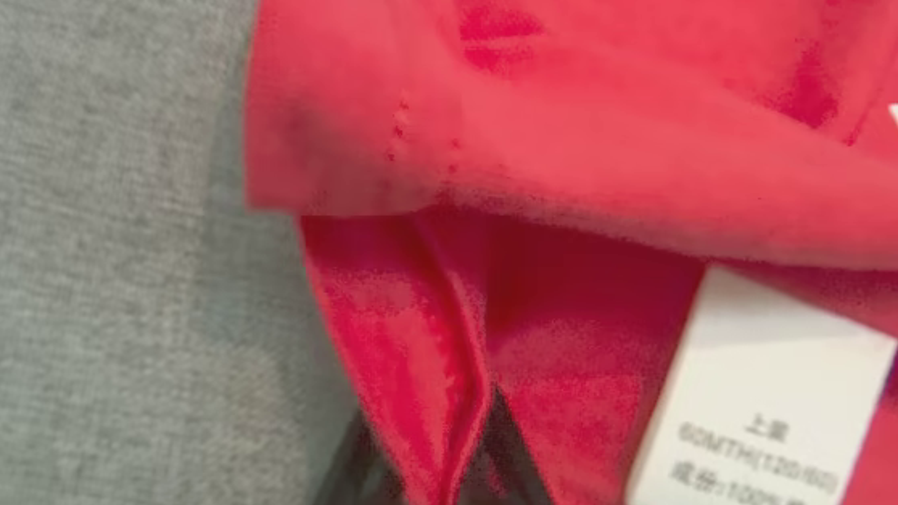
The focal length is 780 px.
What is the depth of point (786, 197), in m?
0.09
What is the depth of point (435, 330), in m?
0.10
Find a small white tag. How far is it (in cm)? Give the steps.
Location: (776, 377)
Opposite edges: (665, 386), (856, 456)
Size in pixels = √((856 − 665)² + (456 − 386)²) = 203 px
Actual size ≈ 2.6 cm
Distance from the camera = focal length × actual size ÷ size in pixels = 780 × 2.6 ÷ 203 = 10.0 cm
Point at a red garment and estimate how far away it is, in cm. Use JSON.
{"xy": [655, 26], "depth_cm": 13.5}
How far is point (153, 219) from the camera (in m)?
0.10
